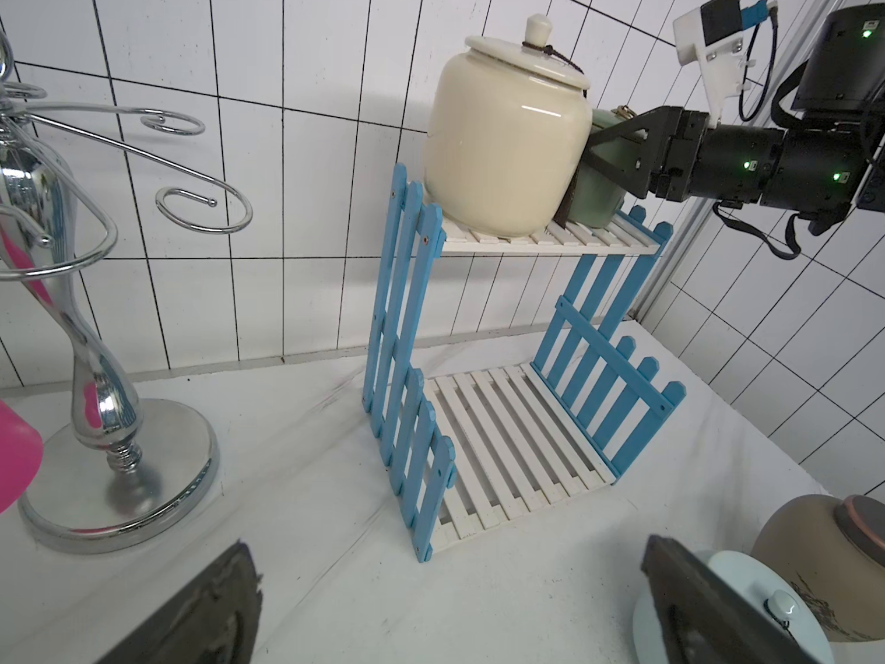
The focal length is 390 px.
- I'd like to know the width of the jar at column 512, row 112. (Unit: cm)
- 11.6 cm.
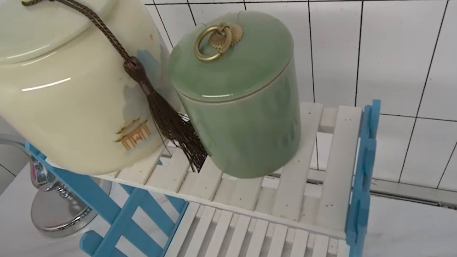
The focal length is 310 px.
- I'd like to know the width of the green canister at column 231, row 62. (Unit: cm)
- 7.0 cm.
